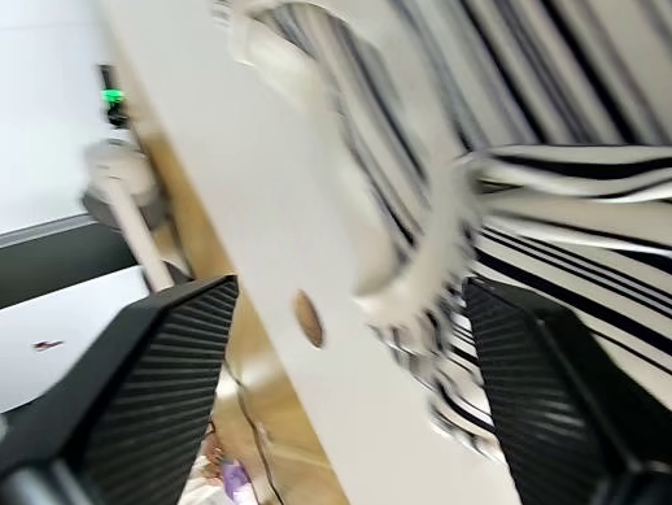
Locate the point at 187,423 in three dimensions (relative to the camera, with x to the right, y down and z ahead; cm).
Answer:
(-2.9, 3.4, 7.9)

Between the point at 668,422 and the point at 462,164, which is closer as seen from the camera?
the point at 668,422

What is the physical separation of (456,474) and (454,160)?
0.15m

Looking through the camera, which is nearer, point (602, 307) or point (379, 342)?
point (602, 307)

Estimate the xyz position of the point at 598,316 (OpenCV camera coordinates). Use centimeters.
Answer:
(6.5, 1.6, 9.3)

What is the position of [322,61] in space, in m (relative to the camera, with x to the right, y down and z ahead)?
(-0.005, -0.074, 0.156)

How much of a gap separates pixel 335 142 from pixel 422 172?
49 millimetres

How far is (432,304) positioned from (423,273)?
0.01 m

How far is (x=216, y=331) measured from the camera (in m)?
0.09

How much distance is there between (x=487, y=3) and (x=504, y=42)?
0.01m

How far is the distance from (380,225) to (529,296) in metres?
0.09

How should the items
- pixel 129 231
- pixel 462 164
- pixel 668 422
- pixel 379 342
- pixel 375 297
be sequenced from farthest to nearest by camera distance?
pixel 129 231, pixel 379 342, pixel 375 297, pixel 462 164, pixel 668 422

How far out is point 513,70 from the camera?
9.6 cm

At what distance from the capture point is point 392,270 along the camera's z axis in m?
0.16

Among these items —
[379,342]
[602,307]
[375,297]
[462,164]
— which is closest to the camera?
[602,307]

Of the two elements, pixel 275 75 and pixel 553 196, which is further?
pixel 275 75

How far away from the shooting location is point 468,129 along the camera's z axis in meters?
0.11

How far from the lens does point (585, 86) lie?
0.08m

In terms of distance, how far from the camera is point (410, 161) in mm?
133

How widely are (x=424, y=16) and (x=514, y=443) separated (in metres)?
0.11

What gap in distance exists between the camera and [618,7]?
0.07 m

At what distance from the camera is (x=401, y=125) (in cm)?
13.1

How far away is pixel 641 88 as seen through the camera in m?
0.07
